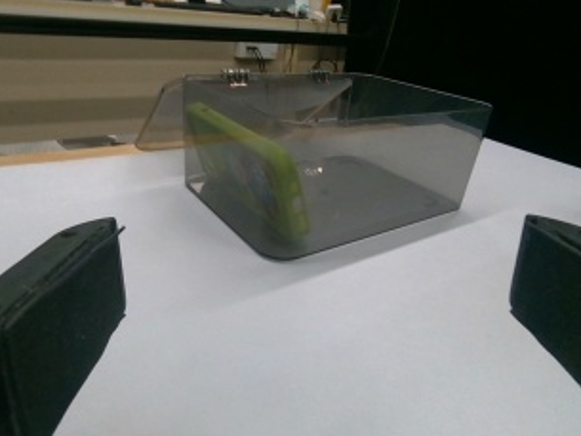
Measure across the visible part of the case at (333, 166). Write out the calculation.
True size ≈ 25.5 cm
Opposite edges: (185, 163), (470, 169)
Apparent size = sqrt((470 - 185)^2 + (169 - 163)^2) = 285 px
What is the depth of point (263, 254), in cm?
29.0
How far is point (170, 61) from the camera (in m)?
1.439
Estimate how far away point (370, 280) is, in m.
0.277
